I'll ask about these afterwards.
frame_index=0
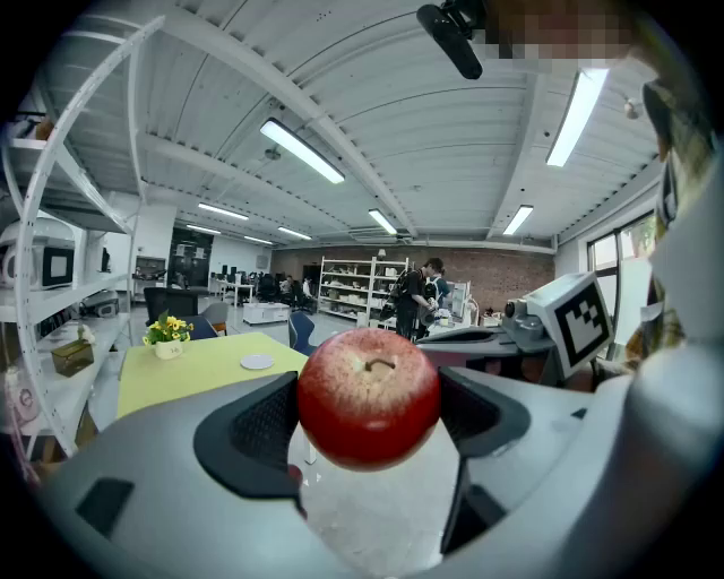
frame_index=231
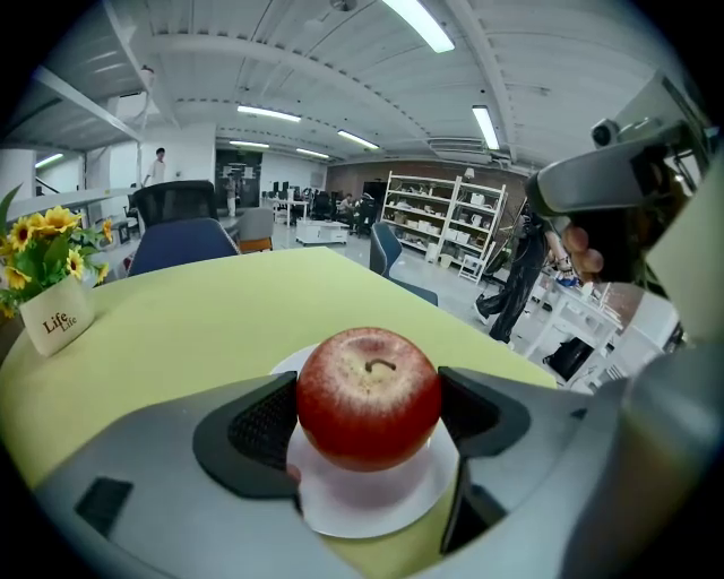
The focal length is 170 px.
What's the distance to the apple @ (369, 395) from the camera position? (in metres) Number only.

0.08

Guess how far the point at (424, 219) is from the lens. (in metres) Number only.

4.09

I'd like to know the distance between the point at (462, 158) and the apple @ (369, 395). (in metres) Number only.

4.91

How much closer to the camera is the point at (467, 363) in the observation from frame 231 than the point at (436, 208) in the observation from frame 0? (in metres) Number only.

2.97

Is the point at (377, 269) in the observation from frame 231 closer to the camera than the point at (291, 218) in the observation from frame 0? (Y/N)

Y

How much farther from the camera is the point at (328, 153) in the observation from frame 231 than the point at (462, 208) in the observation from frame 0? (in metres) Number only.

1.88

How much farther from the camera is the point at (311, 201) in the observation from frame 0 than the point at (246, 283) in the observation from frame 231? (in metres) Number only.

3.27

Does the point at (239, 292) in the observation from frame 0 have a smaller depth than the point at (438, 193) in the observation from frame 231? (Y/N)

N

